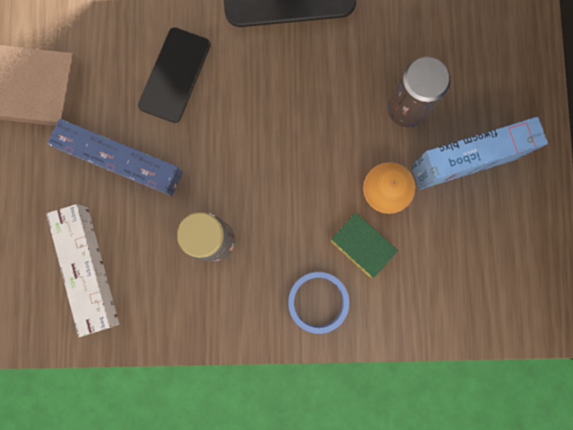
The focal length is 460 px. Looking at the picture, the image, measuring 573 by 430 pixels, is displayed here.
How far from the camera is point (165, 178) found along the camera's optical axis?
0.711m

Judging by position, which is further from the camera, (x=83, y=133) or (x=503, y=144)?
(x=83, y=133)

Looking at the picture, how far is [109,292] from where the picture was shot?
724mm

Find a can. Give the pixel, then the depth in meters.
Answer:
(418, 91), 0.632 meters

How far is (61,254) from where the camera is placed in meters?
0.699

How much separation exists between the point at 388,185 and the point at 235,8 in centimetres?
39.3

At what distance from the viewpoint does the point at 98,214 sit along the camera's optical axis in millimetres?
745

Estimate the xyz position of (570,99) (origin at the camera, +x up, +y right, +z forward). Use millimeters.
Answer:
(188, 462, 744)

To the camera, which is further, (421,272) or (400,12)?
(400,12)

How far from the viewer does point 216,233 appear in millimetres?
616

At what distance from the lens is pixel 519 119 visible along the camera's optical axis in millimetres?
748

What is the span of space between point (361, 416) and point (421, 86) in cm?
123.6

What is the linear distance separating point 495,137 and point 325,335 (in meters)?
0.385

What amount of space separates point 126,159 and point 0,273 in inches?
10.73

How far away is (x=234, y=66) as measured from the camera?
0.771 meters

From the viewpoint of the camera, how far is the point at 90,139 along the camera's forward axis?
721 millimetres

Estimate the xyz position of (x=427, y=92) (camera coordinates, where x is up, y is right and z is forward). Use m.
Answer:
(0.168, 0.194, 0.631)

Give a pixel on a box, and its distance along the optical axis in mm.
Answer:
(115, 157), 717 mm

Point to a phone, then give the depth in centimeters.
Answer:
[174, 75], 76.2 centimeters
